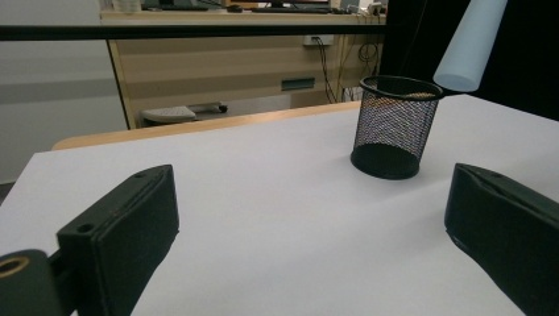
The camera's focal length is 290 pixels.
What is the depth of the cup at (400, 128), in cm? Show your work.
True size ≈ 7.4 cm
Endpoints: (358, 123), (428, 132)
Apparent size = √((428 - 358)² + (132 - 123)²) = 71 px
Depth = focal length × true size / apparent size = 290 × 7.4 / 71 = 30.2 cm
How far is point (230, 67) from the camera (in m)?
1.438
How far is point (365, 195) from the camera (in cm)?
29.6
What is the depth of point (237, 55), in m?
1.424
